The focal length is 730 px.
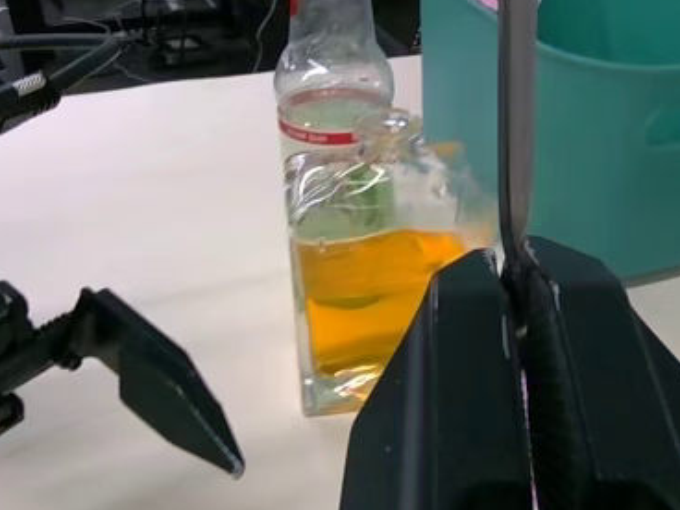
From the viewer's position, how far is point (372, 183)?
0.985 feet

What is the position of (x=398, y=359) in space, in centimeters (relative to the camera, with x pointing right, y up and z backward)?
(0.6, -1.0, -7.3)

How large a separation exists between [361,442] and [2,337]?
189 mm

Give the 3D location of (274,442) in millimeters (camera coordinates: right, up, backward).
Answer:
(-29, -85, -340)

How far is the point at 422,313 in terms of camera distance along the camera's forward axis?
75 millimetres

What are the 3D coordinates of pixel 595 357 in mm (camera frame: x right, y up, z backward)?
(24, -10, -66)

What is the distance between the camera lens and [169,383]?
231 mm

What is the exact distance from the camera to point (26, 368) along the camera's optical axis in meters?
0.24

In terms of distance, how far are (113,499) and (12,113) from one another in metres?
0.18

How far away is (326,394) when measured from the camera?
1.133 feet

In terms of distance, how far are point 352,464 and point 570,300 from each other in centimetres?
2.7

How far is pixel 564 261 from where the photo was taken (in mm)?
80

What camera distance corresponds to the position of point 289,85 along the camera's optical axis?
1.231 feet

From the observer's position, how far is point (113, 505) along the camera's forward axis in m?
0.32

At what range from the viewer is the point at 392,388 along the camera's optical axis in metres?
0.07

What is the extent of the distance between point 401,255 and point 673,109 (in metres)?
0.16

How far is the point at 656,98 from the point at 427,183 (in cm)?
13.7

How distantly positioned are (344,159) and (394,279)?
0.06 metres
